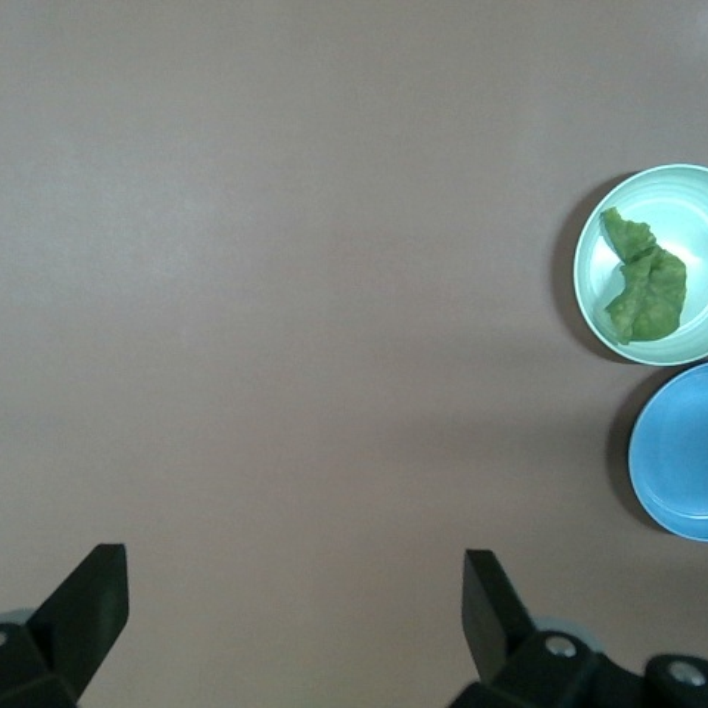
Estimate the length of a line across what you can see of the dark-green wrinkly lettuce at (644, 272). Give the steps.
True span ≈ 11.7 cm
Endpoints: (643, 223), (647, 340)
Span in the image = √((647 - 643)² + (340 - 223)²) = 117 px
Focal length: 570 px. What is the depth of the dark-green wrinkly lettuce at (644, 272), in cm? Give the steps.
Depth = focal length × true span / span in the image = 570 × 11.7 / 117 = 57.0 cm
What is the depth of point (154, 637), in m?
0.637
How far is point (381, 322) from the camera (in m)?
0.593
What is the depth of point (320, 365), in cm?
59.8
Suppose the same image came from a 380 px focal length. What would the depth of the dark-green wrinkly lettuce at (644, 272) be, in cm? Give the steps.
Depth = focal length × true span / span in the image = 380 × 11.7 / 117 = 38.0 cm
